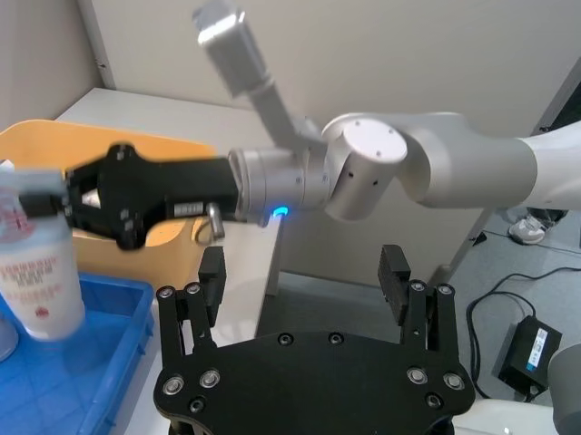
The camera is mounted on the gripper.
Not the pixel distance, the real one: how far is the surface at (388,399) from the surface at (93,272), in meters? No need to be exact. Straight line: 0.40 meters.
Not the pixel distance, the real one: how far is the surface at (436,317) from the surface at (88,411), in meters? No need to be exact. Straight line: 0.31 meters.
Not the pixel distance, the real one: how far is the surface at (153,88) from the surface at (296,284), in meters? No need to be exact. Straight line: 0.96 meters.
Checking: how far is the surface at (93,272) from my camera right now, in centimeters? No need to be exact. I'd say 41 centimeters.
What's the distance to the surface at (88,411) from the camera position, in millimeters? About 302 millimeters from the camera.
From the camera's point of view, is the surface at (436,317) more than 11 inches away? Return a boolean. False
